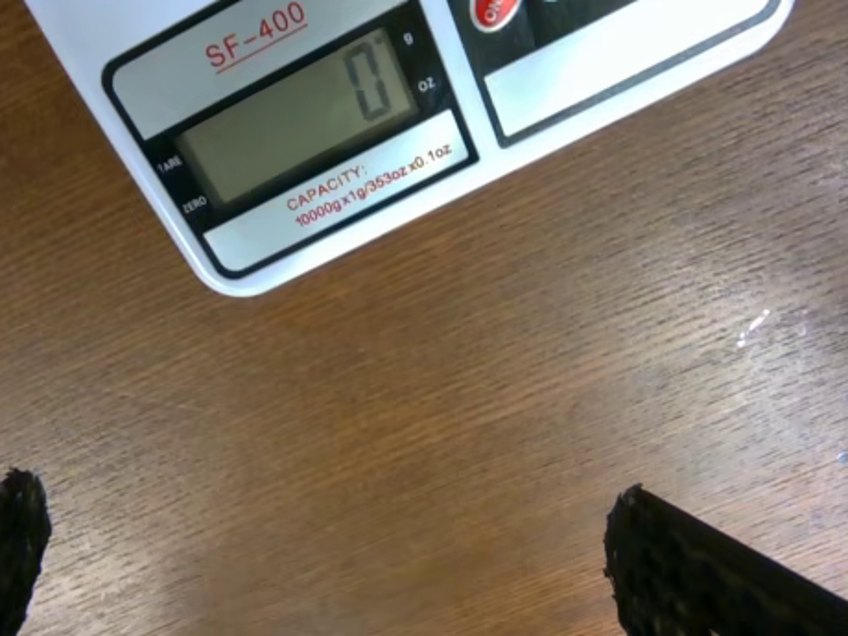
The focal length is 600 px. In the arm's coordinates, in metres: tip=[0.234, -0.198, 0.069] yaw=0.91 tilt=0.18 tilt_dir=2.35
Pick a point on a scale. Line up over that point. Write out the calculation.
Scale: at (314, 100)
Where the gripper would land: (329, 344)
Offset right in the image ~ -0.004 m
Offset up in the image ~ 0.065 m
Image right, in the arm's axes = (cos(yaw), sin(yaw)) = (cos(0.91), sin(0.91)) = (0.614, 0.790)
Image up, in the arm's axes = (-sin(yaw), cos(yaw)) = (-0.790, 0.614)
Move = offset right * image right + offset up * image up = -0.004 * (0.614, 0.790) + 0.065 * (-0.790, 0.614) = (-0.054, 0.037) m
Target = tip + move = (0.234, -0.198) + (-0.054, 0.037) = (0.180, -0.161) m
Distance to move = sqrt((-0.054)**2 + 0.037**2) = 0.065 m
Lined up before moving (within 0.02 m)? 0.065 >= 0.02, so no
